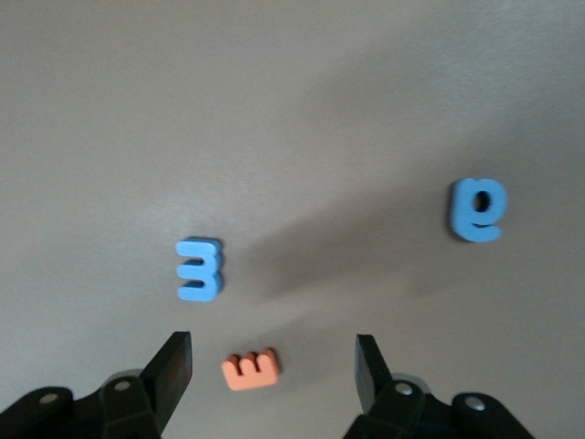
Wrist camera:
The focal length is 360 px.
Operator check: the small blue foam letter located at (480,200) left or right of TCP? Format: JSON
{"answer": "right"}

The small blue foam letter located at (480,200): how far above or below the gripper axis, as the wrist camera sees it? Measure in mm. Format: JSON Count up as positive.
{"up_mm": 72}

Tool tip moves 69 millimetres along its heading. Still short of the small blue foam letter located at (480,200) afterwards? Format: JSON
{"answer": false}

